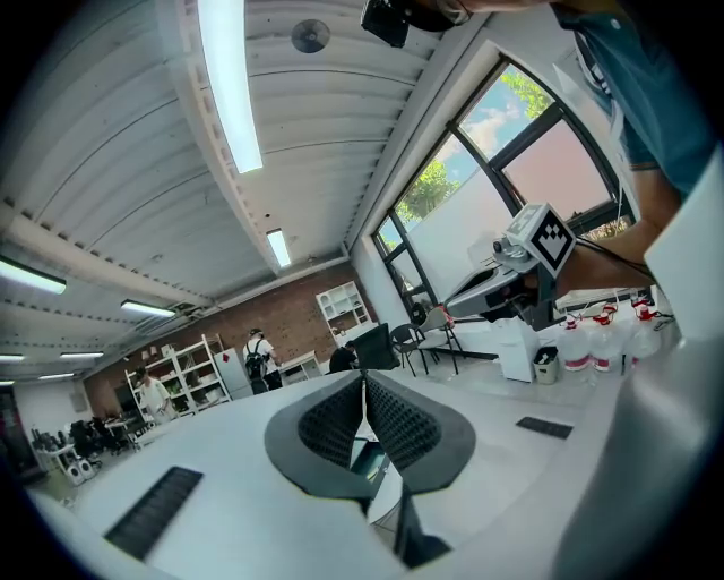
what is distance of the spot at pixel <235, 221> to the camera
Approximately 201 centimetres.

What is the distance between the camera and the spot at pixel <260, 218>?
Approximately 224 centimetres.

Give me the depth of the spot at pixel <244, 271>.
Approximately 349 centimetres.

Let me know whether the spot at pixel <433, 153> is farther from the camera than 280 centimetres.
No.

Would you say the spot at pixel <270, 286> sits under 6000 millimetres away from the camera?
Yes.

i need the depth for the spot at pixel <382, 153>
Approximately 207 centimetres.

